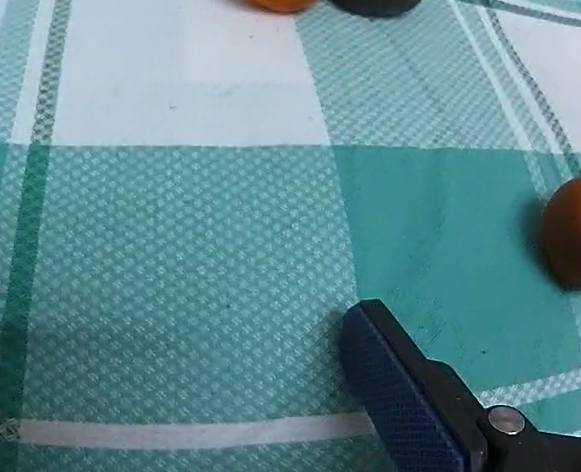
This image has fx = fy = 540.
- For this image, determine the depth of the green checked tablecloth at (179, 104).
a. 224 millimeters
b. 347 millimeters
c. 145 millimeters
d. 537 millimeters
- c.
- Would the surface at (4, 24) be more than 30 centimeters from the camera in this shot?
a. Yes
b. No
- b.
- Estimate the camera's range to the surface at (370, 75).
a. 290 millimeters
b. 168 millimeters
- b.
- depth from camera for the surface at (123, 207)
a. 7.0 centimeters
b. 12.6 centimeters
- b.
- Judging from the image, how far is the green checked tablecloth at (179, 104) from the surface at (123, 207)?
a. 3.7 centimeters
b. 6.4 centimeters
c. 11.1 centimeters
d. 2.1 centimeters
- a.
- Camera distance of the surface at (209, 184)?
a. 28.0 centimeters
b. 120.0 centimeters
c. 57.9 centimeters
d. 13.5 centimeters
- d.
